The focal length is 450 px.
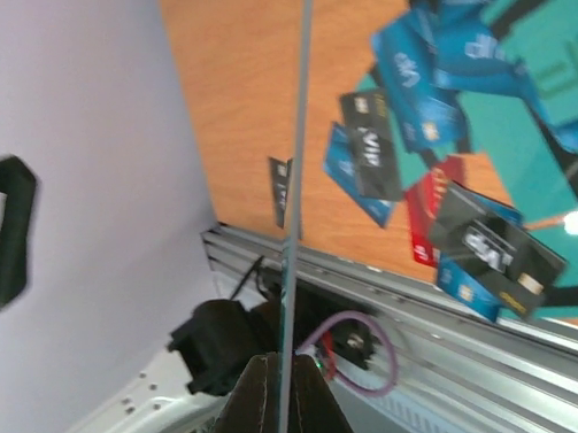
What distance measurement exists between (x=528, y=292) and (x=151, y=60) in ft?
2.034

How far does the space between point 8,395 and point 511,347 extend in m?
0.675

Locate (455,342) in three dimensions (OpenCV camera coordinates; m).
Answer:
(0.126, 0.096, 0.343)

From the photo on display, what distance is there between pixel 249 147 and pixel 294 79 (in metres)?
0.137

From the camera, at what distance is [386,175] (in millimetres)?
346

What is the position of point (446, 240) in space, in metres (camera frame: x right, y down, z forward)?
(0.110, 0.017, 0.317)

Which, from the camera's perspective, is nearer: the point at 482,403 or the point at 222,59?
the point at 482,403

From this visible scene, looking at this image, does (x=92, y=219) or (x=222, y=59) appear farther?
(x=92, y=219)

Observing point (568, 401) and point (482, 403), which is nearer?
point (568, 401)

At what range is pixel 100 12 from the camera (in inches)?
25.46

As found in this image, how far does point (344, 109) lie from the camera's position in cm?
36.2

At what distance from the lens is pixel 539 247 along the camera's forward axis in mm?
258

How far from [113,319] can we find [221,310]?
0.345 meters

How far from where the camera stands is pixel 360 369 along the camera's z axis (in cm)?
45.6

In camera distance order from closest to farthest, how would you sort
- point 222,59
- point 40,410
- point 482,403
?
point 482,403 → point 222,59 → point 40,410

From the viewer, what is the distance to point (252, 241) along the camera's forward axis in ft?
2.004

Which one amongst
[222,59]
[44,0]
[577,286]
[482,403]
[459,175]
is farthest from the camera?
[44,0]

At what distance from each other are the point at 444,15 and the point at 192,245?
1.943ft

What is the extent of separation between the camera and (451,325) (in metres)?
0.343

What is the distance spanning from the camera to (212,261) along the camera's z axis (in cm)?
77.4

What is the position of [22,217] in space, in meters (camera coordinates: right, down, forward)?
(-0.107, 0.000, 0.178)

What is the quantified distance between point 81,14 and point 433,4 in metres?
0.556

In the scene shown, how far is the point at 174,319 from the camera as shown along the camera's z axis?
772 mm
